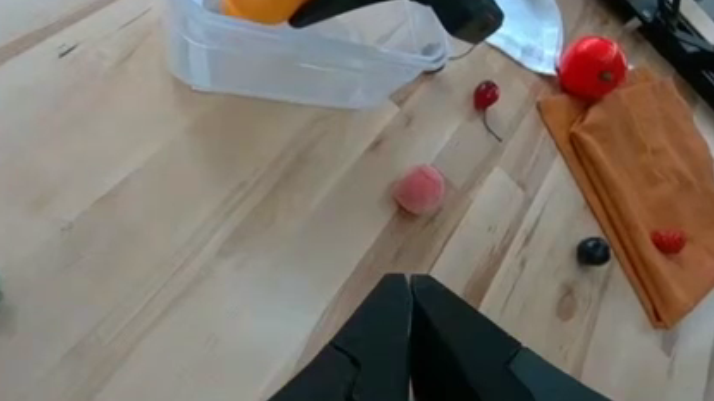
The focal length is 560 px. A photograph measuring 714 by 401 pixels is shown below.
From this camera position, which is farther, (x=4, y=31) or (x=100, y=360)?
(x=4, y=31)

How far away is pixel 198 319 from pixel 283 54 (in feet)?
0.496

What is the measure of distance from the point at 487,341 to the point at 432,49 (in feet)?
1.010

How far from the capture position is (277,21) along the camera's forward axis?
32.1cm

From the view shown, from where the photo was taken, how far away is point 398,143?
412 mm

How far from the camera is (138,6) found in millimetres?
356

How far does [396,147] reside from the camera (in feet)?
1.344

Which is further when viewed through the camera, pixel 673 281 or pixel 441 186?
pixel 673 281

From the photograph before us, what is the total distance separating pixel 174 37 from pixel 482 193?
248 millimetres

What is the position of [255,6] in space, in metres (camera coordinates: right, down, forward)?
(-0.056, -0.108, 0.312)

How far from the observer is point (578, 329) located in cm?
42.6

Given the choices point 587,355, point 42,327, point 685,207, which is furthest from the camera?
point 685,207

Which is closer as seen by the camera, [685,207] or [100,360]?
[100,360]

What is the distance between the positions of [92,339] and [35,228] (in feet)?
0.208

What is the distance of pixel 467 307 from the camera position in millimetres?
89

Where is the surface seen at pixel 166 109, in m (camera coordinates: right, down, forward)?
(-0.115, -0.055, 0.337)

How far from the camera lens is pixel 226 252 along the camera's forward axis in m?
0.320

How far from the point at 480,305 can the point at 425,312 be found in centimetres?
31.8

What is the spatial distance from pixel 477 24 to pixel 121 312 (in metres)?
0.238

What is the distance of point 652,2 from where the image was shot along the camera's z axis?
25.94 inches

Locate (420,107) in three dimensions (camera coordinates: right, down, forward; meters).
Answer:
(0.050, -0.073, 0.437)

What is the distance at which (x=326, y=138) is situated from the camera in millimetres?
383

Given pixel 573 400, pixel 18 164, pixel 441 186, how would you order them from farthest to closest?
1. pixel 441 186
2. pixel 18 164
3. pixel 573 400
